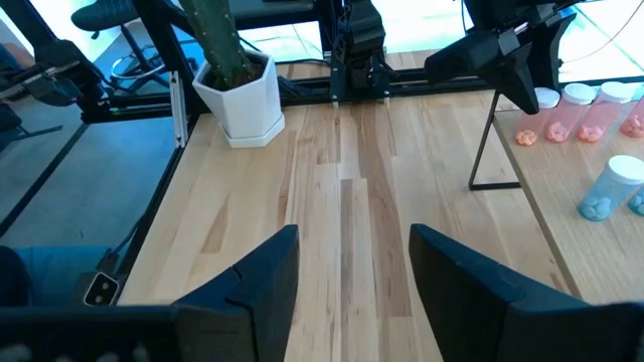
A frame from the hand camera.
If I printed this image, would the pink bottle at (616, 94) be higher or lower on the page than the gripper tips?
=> higher
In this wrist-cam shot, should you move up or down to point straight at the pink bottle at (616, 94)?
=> up
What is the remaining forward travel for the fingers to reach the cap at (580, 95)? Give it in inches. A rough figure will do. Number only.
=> 9
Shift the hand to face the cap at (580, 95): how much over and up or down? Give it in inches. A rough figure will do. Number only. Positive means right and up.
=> 9, 1
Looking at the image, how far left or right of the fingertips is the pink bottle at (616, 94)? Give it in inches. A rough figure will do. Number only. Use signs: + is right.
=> 11
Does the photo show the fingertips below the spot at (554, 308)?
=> no
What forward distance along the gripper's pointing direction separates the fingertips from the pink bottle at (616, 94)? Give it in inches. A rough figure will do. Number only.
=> 9
